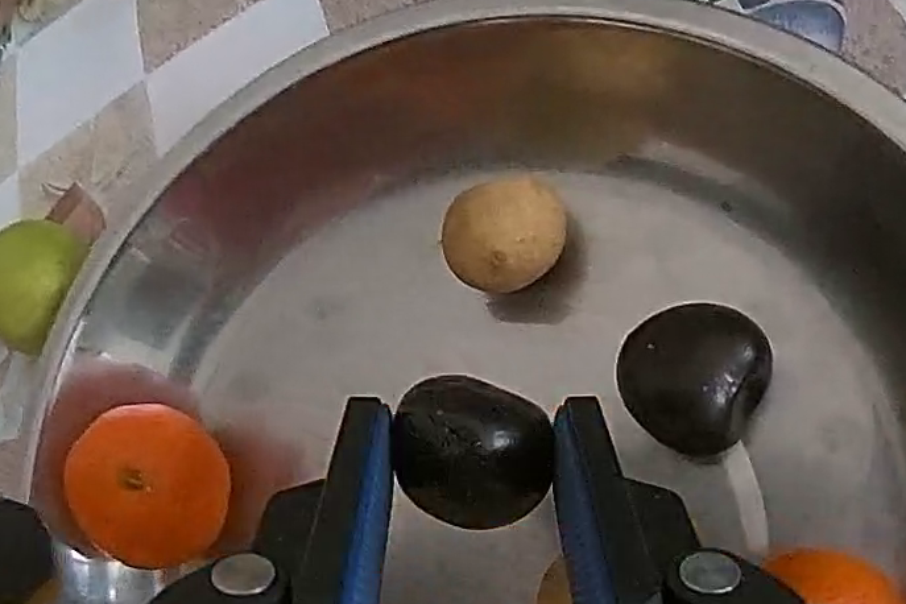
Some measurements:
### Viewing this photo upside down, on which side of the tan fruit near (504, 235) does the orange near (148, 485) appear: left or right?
right

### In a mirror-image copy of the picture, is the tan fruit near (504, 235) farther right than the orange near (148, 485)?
no

